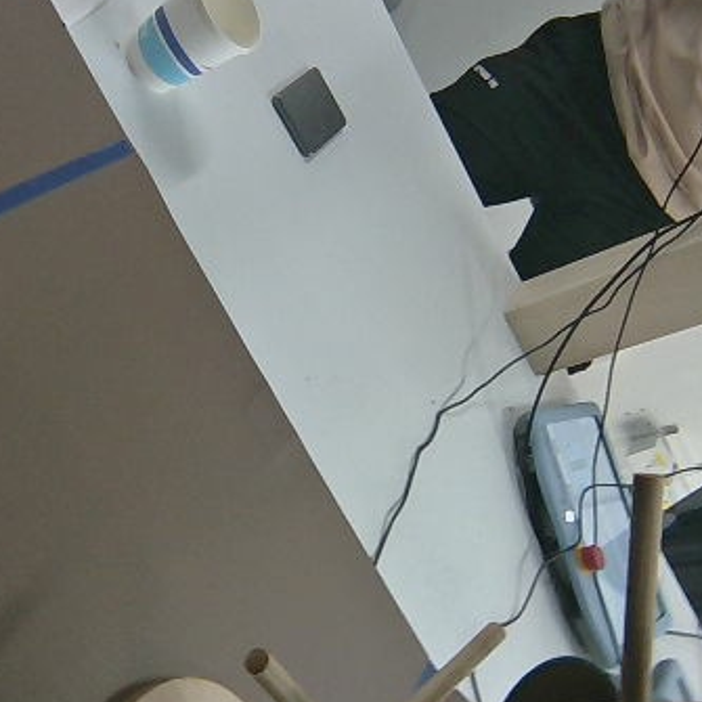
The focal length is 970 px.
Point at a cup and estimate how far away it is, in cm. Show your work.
Position in the image: (204, 26)
Opposite edges: (163, 2), (221, 62)
Apparent size = √((221 - 163)² + (62 - 2)²) = 83 px
Real size ≈ 6.3 cm
Depth = focal length · real size / apparent size = 970 · 6.3 / 83 = 73.6 cm
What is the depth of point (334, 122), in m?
1.01
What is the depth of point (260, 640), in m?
0.56
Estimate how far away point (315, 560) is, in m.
0.62
